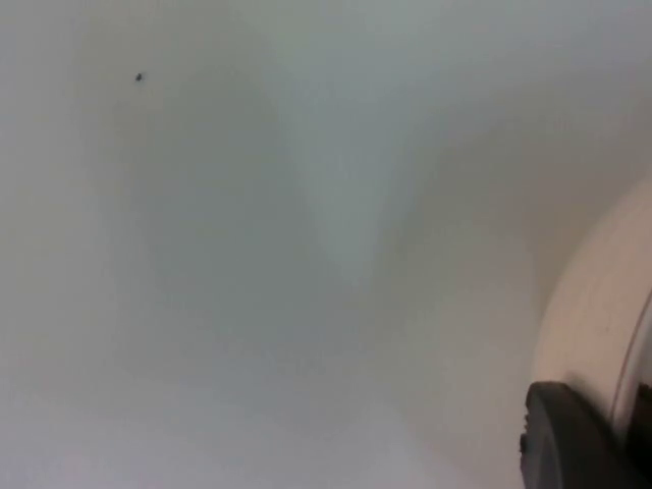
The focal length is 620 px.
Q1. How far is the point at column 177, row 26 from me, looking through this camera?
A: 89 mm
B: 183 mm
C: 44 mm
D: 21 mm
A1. B

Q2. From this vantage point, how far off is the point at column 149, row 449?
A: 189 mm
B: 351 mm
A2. A

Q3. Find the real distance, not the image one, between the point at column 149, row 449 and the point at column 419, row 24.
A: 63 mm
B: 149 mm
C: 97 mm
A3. B

